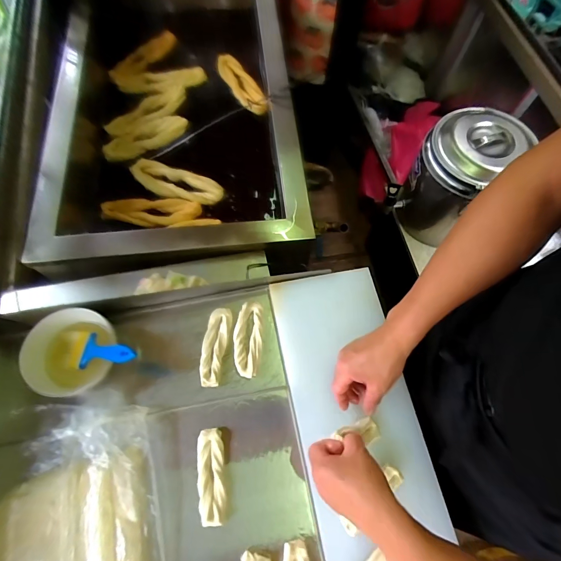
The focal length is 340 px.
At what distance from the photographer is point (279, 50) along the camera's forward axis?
4.309 ft

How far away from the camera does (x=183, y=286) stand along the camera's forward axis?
2.129 ft

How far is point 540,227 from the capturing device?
1.151ft

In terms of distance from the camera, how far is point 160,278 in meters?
0.660

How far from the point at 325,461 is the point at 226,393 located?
0.200 m

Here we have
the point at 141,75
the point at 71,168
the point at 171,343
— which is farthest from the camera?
the point at 141,75

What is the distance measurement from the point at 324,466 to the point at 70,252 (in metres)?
0.570

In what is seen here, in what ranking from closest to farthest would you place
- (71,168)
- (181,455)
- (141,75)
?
(181,455)
(71,168)
(141,75)

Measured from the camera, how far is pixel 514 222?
1.145 ft

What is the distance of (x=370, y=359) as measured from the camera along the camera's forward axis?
17.66 inches

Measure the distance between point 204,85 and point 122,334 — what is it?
31.66 inches

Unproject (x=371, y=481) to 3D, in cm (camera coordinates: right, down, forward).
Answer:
(9.9, 21.9, 37.2)

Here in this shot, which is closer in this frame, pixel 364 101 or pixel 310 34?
pixel 310 34

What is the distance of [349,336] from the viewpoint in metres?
0.647

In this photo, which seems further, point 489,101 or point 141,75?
point 489,101

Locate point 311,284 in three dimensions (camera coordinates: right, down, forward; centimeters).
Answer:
(5.8, 0.7, 63.4)

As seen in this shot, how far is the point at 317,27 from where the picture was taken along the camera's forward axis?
1077mm

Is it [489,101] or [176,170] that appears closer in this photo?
[176,170]

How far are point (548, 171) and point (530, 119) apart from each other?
1.017m

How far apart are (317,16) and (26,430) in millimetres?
1270

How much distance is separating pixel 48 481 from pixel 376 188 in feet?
4.596

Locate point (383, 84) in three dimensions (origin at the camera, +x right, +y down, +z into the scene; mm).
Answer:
(458, -875, 1522)

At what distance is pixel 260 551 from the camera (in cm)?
46.6
